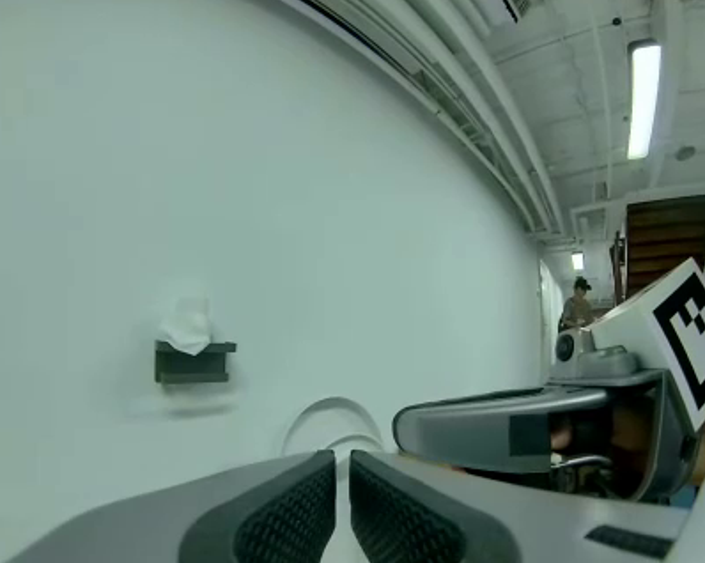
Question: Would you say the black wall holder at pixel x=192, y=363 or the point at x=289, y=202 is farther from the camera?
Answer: point at x=289, y=202

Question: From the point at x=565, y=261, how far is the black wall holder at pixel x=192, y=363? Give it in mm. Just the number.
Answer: 5689

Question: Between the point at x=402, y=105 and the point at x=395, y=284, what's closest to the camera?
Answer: point at x=395, y=284

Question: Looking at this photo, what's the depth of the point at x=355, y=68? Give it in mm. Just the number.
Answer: 1200

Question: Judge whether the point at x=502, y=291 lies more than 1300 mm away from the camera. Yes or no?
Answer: yes

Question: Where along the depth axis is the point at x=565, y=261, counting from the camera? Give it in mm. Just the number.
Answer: 4238

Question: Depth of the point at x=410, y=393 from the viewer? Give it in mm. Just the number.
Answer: 1098

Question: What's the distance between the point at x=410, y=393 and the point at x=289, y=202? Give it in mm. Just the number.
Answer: 911

